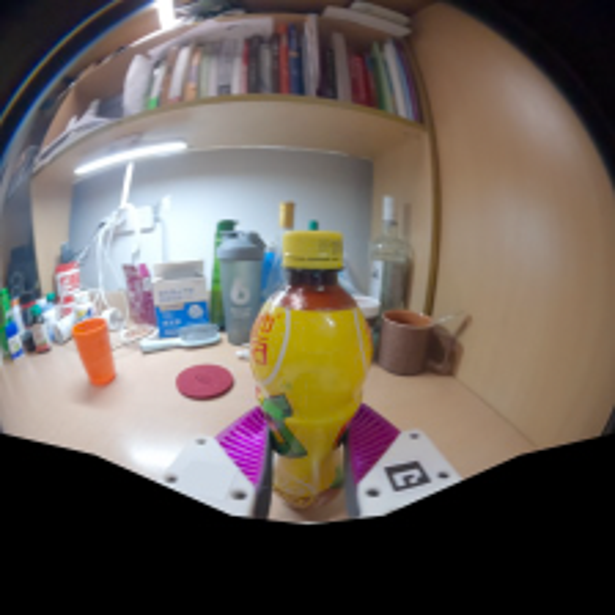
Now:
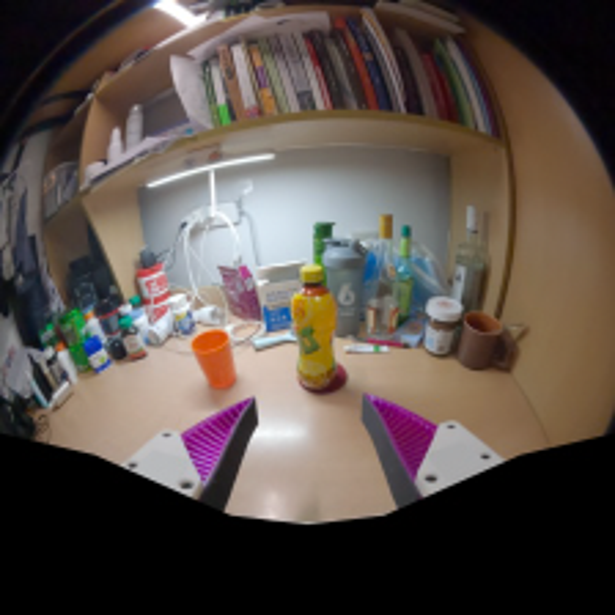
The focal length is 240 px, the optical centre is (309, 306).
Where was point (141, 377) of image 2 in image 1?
[42, 369]
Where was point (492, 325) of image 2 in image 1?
[420, 321]
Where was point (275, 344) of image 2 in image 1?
[164, 348]
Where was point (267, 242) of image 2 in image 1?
[176, 250]
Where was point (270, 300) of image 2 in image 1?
[163, 300]
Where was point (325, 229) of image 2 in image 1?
[227, 226]
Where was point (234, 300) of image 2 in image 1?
[133, 303]
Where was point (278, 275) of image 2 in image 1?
[175, 273]
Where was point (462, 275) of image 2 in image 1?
[379, 271]
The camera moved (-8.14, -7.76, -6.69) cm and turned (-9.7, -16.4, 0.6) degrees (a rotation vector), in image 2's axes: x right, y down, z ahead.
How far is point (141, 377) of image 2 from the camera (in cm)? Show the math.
In image 1: (42, 369)
Lens distortion: too large to triangulate
Depth ≈ 43.6 cm
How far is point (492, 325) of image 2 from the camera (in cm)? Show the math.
In image 1: (420, 321)
Lens distortion: too large to triangulate
Depth ≈ 41.0 cm
